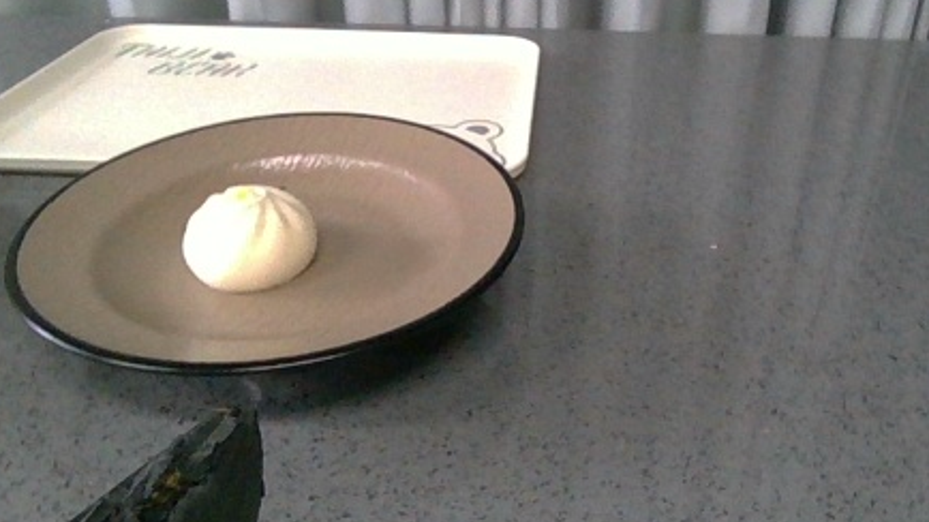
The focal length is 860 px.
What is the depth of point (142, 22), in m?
0.71
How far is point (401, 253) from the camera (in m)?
0.39
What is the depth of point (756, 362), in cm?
34.0
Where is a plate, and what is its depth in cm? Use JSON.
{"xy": [418, 212], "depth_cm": 41.3}
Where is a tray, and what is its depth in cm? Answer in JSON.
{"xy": [142, 84], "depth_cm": 58.5}
